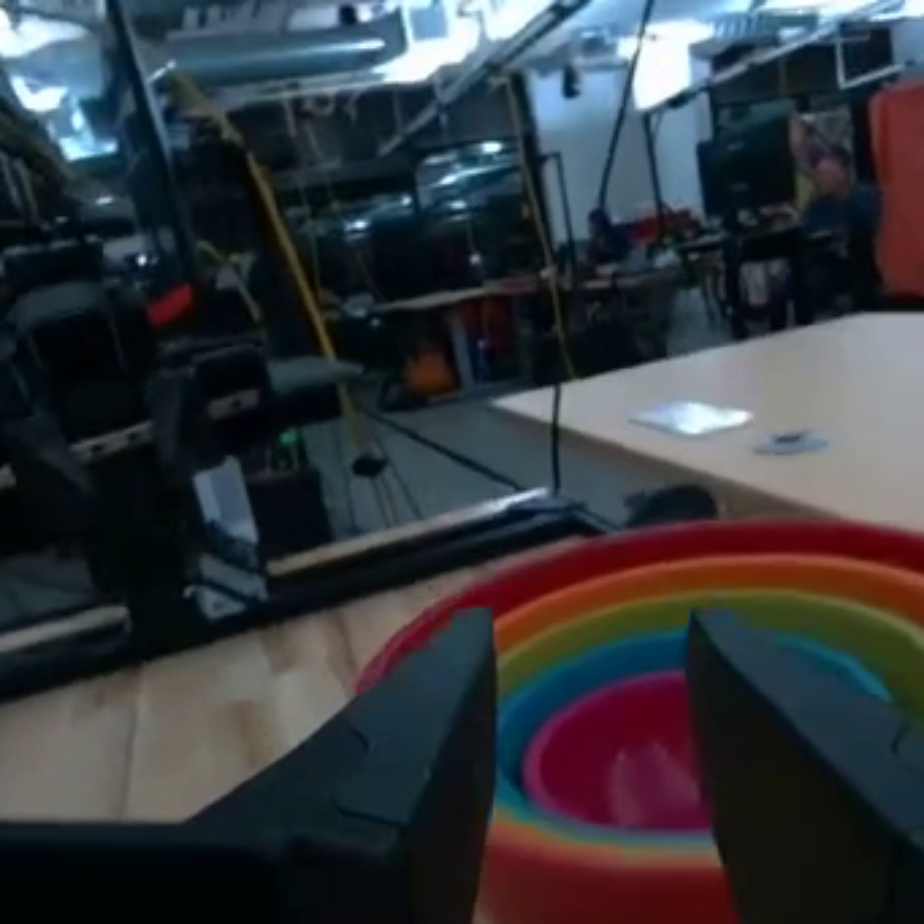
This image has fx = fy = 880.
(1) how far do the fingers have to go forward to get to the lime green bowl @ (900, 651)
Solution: ~201 millimetres.
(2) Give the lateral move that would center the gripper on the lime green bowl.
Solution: Right 146 millimetres.
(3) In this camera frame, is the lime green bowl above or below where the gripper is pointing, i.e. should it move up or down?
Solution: Down.
